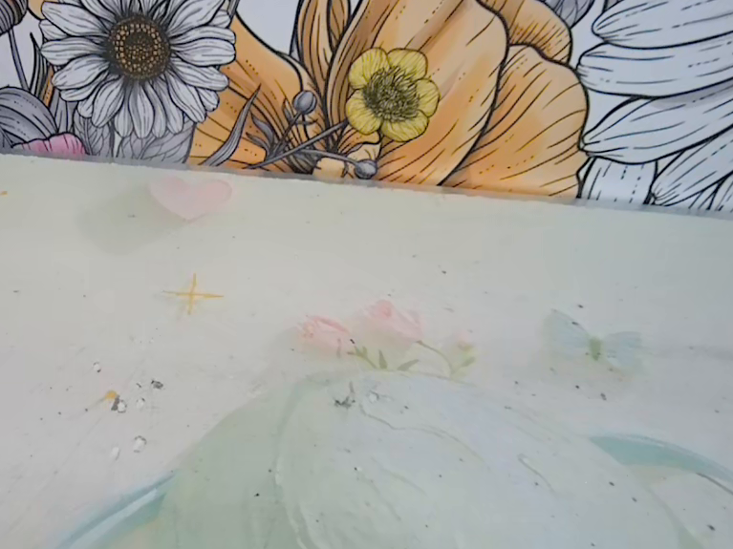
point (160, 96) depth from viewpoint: 425 millimetres.
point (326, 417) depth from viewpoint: 271 millimetres.
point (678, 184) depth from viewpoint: 499 millimetres.
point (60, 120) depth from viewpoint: 424 millimetres.
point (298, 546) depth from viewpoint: 222 millimetres.
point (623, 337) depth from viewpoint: 354 millimetres.
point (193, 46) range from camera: 411 millimetres.
